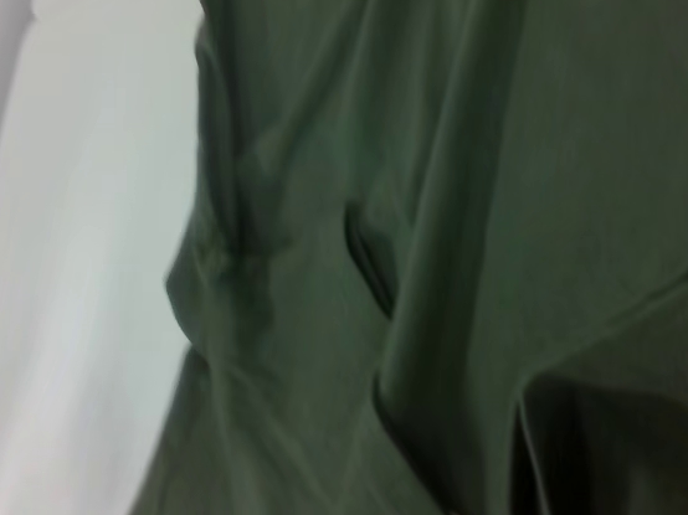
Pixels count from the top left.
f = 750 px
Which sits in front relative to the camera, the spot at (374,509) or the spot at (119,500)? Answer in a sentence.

Of the spot at (374,509) and the spot at (119,500), nearest the camera position is the spot at (374,509).

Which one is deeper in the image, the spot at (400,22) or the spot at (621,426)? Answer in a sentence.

Of the pair the spot at (621,426) and the spot at (400,22), the one farther out is the spot at (400,22).

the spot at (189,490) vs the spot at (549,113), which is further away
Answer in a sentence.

Comparing the spot at (189,490) with the spot at (549,113), the object at greater depth is the spot at (189,490).

